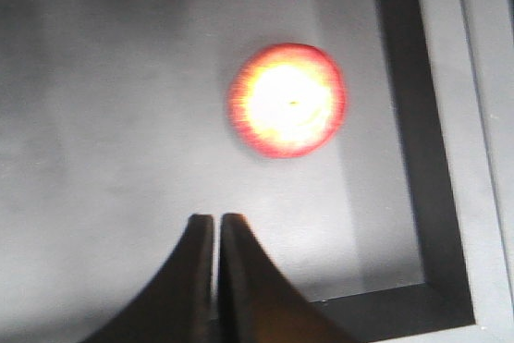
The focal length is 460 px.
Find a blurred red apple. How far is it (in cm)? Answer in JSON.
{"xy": [287, 98], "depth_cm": 28.8}
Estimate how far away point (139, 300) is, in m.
0.076
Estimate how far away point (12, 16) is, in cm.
35.6
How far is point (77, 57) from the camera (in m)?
0.359
